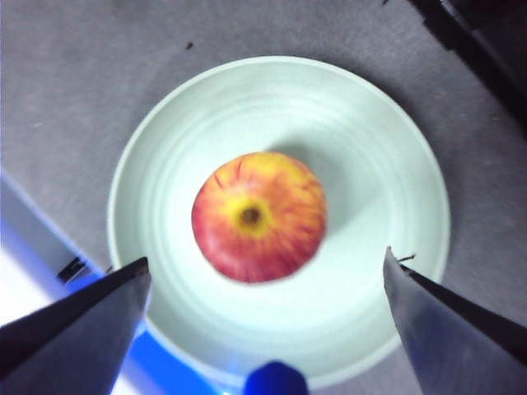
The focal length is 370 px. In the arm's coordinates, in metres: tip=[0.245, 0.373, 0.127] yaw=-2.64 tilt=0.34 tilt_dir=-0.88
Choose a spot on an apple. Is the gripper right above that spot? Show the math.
Apple: at (259, 216)
Spot straight below the gripper: (275, 247)
Offset right in the image ≈ -0.008 m
Offset up in the image ≈ 0.015 m
Image right, in the arm's axes = (cos(yaw), sin(yaw)) = (cos(-2.64), sin(-2.64)) = (-0.877, -0.481)
Image up, in the arm's axes = (-sin(yaw), cos(yaw)) = (0.481, -0.877)
Move = offset right · image right + offset up · image up = -0.008 · (-0.877, -0.481) + 0.015 · (0.481, -0.877) = (0.014, -0.009) m
New position = tip + move = (0.245, 0.373) + (0.014, -0.009) = (0.259, 0.364) m
Distance to move = √(0.014² + (-0.009)²) = 0.017 m
Lined up (within 0.02 m)? 0.017 < 0.02, so yes
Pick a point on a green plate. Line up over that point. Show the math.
Green plate: at (165, 189)
Spot straight below the gripper: (275, 247)
Offset right in the image ≈ -0.074 m
Offset up in the image ≈ 0.025 m
Image right, in the arm's axes = (cos(yaw), sin(yaw)) = (cos(-2.64), sin(-2.64)) = (-0.877, -0.481)
Image up, in the arm's axes = (-sin(yaw), cos(yaw)) = (0.481, -0.877)
Move = offset right · image right + offset up · image up = -0.074 · (-0.877, -0.481) + 0.025 · (0.481, -0.877) = (0.077, 0.014) m
New position = tip + move = (0.245, 0.373) + (0.077, 0.014) = (0.322, 0.387) m
Distance to move = √(0.077² + 0.014²) = 0.078 m
Lined up before moving (within 0.02 m)? 0.078 ≥ 0.02, so no
